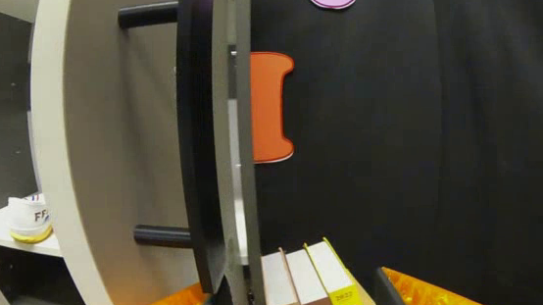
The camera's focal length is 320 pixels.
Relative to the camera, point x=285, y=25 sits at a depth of 68 cm.
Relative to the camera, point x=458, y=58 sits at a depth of 79 cm.
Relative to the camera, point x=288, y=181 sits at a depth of 71 cm.
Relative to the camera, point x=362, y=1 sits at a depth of 73 cm.
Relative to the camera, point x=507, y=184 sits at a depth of 65 cm.
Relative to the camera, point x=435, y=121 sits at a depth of 80 cm.
